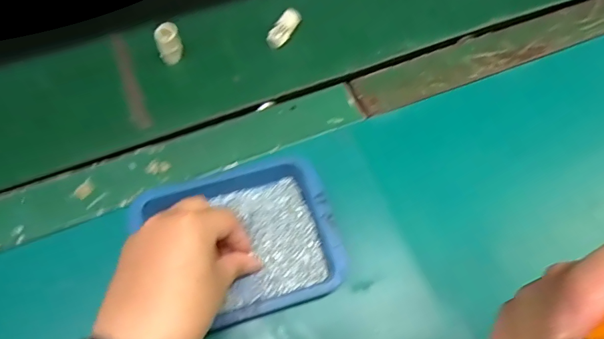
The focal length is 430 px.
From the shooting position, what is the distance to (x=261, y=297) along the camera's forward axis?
0.341 meters

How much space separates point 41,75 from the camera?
47.7 cm

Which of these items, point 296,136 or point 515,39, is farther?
point 515,39

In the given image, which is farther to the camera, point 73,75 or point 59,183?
point 73,75

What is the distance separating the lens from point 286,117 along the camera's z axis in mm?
425

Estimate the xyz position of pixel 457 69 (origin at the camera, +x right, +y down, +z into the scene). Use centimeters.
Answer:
(16.3, -10.5, 45.6)

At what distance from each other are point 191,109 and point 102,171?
0.356ft

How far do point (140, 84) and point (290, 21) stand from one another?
170mm

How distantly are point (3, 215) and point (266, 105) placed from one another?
0.252 meters

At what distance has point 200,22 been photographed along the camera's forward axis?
1.577 ft

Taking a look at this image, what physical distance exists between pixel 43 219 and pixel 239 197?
16.4 centimetres

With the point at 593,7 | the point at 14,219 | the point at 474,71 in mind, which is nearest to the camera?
the point at 14,219

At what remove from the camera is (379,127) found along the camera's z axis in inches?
16.53

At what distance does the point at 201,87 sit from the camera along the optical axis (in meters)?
0.460

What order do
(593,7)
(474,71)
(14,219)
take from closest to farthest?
(14,219) → (474,71) → (593,7)

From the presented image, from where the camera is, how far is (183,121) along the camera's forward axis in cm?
43.1

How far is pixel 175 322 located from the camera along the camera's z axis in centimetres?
24.5

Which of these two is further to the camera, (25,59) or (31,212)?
(25,59)

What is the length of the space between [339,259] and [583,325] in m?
0.209

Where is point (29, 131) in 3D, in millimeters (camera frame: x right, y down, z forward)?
(-280, -39, 448)

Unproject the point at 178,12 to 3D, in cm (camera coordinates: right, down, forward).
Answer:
(-13.5, -17.2, 47.4)

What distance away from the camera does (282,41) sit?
46.6cm

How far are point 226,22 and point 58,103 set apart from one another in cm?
20.2
